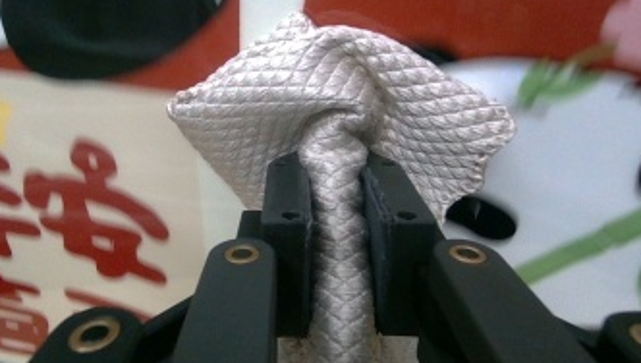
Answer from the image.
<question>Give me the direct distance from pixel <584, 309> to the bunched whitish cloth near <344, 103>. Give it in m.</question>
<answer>Approximately 0.099 meters.</answer>
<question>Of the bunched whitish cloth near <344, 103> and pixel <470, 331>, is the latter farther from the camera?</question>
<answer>no</answer>
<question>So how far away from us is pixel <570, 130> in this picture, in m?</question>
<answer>The depth is 0.100 meters.</answer>
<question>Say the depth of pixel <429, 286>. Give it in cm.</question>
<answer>About 7.4 centimeters from the camera.</answer>
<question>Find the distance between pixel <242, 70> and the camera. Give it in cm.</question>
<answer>I'd say 8.5 centimeters.</answer>
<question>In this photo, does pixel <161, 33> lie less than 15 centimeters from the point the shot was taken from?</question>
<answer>yes</answer>
